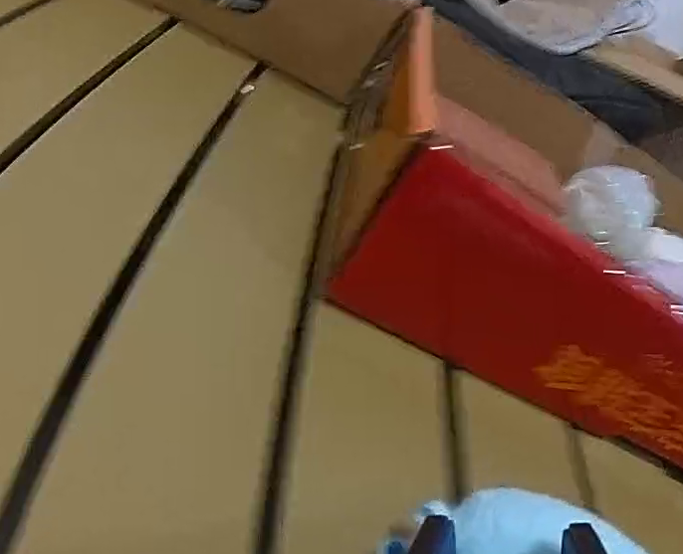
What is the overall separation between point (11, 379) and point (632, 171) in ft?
1.224

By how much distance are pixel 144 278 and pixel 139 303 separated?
1.3 cm

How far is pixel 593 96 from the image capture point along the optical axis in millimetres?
512

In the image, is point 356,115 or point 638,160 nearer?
point 356,115

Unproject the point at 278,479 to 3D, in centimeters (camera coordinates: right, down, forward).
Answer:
(-1.8, 5.4, 19.6)

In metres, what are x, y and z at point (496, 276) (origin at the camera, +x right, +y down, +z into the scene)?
(0.053, -0.001, 0.252)

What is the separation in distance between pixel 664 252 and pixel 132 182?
31.3 cm

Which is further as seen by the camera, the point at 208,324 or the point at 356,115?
the point at 356,115

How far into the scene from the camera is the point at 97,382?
185mm

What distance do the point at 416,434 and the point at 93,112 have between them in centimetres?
18.0

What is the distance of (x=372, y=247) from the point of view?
0.825 feet

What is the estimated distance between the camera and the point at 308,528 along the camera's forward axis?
7.21 inches

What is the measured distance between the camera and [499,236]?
243mm

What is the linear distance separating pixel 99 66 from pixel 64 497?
222 millimetres

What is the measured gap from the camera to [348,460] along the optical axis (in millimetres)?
210

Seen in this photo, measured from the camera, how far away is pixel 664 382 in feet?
0.881

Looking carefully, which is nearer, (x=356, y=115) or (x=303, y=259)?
(x=303, y=259)

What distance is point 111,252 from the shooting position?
0.229 metres

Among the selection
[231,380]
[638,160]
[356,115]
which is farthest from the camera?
[638,160]

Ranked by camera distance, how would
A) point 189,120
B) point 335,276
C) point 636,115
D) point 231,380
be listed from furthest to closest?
point 636,115
point 189,120
point 335,276
point 231,380

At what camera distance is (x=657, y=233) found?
43.2cm

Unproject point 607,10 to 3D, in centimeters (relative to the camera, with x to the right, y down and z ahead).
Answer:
(23.4, -25.4, 62.8)

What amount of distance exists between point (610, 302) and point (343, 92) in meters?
0.229
